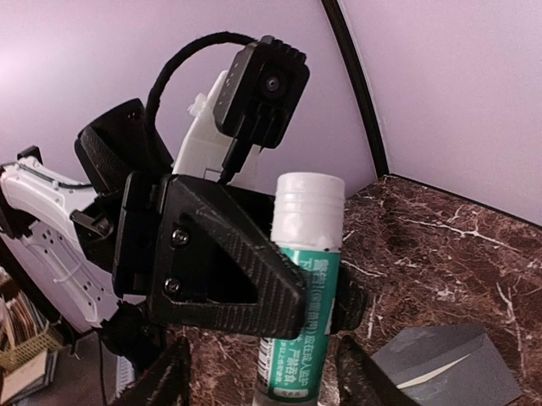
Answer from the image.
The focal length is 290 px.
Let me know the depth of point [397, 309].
Approx. 40.4cm.
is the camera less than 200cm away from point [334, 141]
Yes.
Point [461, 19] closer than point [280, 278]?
No.
